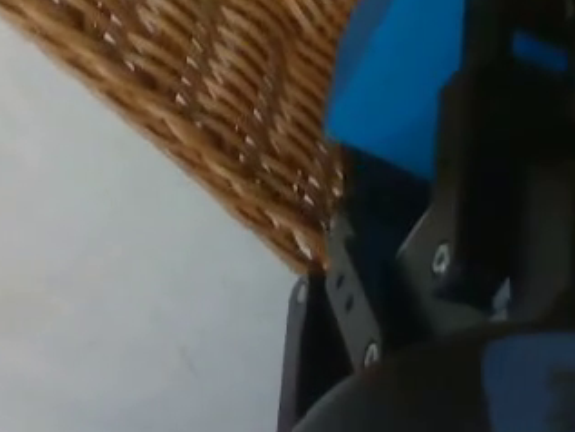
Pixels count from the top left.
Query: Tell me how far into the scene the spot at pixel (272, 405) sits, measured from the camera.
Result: 45.5 centimetres
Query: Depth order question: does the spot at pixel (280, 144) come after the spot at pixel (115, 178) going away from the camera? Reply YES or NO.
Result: NO
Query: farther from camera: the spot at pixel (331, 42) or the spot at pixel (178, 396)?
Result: The spot at pixel (178, 396)
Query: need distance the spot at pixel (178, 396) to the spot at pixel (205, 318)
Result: 5.1 centimetres
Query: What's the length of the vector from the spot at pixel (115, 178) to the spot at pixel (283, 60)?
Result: 9.9 centimetres
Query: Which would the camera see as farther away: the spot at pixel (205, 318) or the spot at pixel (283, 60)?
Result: The spot at pixel (205, 318)
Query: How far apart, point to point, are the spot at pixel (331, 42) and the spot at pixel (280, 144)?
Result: 3.6 centimetres
